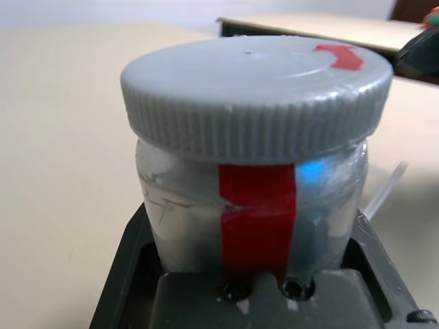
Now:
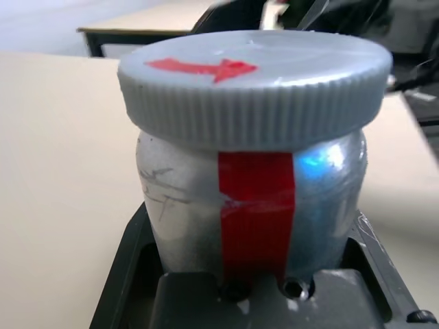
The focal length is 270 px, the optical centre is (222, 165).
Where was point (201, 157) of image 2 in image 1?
moved
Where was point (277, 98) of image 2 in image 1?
moved
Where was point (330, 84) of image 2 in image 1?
moved
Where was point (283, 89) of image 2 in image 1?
moved
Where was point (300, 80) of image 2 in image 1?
moved
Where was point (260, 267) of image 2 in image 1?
on the gripper
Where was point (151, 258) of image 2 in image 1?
on the gripper
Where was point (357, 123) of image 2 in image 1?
on the gripper
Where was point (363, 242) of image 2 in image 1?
on the gripper
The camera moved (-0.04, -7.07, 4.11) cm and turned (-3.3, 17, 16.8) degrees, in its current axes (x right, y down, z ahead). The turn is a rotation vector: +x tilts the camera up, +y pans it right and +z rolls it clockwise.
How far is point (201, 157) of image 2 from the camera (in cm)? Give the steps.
In image 1: it moved, so can't triangulate
Depth by eye ~ 5.8 cm
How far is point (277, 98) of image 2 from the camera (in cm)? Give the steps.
In image 1: it moved, so can't triangulate
Depth by eye ~ 4.9 cm
